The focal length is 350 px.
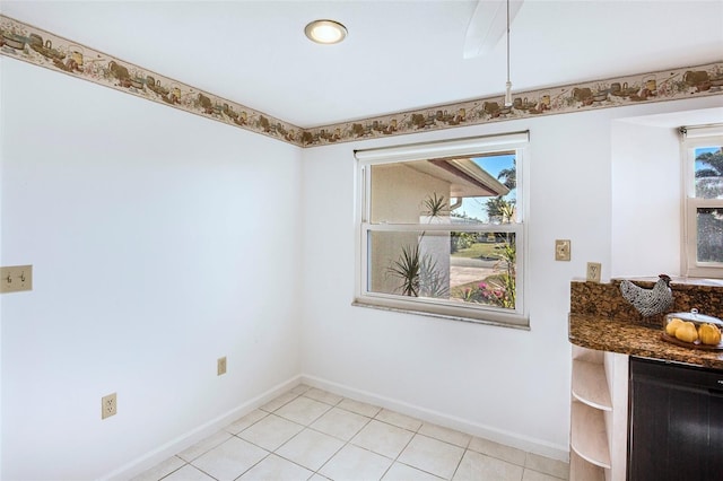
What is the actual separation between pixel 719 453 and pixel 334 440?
189 cm

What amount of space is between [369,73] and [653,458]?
217 cm

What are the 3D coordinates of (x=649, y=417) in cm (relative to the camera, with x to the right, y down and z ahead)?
(109, 67, 134)

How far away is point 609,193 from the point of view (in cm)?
202

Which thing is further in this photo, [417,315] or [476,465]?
[417,315]

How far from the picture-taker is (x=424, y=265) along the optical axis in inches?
109

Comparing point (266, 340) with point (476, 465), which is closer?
point (476, 465)

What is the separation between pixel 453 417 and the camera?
249cm

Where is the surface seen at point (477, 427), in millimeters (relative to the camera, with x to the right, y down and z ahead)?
(787, 1270, 2398)

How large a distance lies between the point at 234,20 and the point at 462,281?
2091mm

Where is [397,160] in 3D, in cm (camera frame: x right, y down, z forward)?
(28, -63, 280)

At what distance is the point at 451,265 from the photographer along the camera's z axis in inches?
104

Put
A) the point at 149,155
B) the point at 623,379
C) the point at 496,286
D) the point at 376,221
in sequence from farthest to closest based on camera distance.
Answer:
the point at 376,221, the point at 496,286, the point at 149,155, the point at 623,379

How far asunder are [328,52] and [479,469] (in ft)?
8.05

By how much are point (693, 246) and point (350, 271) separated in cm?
220

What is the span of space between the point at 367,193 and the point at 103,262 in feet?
6.17

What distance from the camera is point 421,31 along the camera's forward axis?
1565mm

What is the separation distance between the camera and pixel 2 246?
1.51 m

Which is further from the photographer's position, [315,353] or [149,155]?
[315,353]

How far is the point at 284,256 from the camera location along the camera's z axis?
3008 millimetres

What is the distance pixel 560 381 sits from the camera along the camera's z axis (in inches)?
85.0

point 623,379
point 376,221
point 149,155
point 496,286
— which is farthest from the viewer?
point 376,221

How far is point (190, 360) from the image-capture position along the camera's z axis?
229 centimetres
